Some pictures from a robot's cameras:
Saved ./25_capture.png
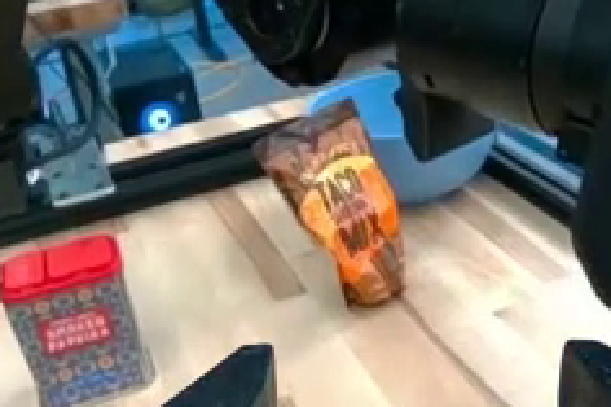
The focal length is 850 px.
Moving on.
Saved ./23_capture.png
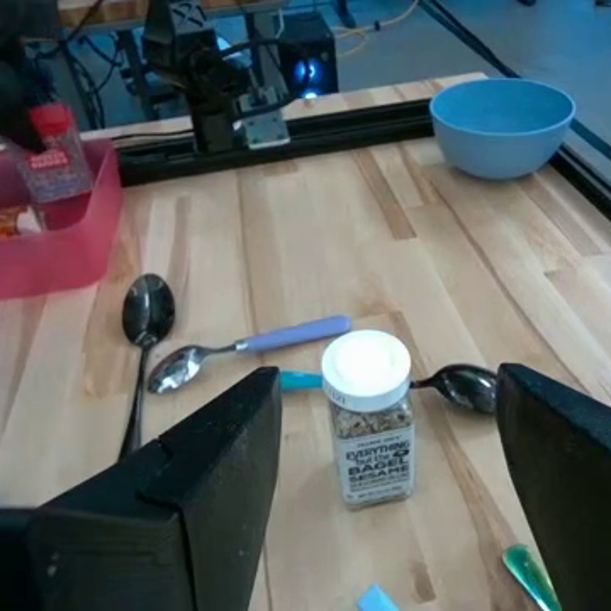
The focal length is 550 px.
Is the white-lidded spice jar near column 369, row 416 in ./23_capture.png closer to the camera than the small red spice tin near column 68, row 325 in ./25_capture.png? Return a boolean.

True

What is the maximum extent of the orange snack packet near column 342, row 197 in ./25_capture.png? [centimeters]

12.0 cm

